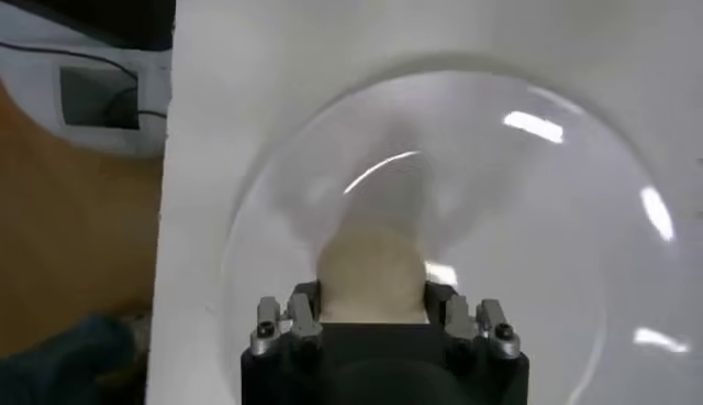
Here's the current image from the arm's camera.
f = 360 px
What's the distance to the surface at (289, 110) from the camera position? 26.4 cm.
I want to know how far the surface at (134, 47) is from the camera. 73.2 cm.
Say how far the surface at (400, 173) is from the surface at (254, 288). 13.4 cm.
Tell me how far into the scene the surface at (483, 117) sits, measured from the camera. 24.7 cm.
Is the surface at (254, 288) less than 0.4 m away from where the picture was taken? Yep.
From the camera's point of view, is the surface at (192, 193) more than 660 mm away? Nope.
